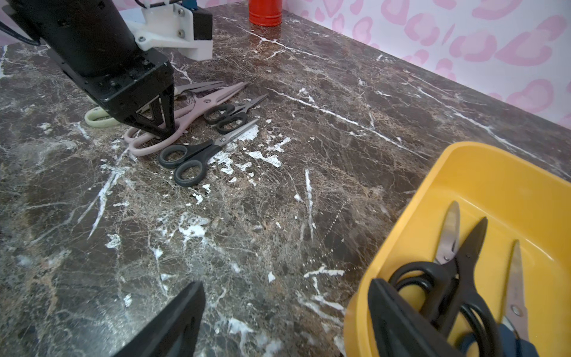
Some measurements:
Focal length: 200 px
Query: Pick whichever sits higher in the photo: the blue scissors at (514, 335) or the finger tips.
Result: In the photo, the finger tips appear higher than the blue scissors at (514, 335).
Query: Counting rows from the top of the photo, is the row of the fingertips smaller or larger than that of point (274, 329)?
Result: The row number is smaller for the fingertips.
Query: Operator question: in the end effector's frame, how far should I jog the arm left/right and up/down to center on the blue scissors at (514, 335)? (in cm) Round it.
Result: It's 18 cm to the right and 8 cm down in the gripper's frame.
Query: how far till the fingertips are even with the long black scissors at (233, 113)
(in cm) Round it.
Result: 25 cm more.
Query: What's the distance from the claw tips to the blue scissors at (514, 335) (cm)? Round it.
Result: roughly 20 cm
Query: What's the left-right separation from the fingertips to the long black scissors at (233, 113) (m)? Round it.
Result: Estimate: 0.08 m to the left.
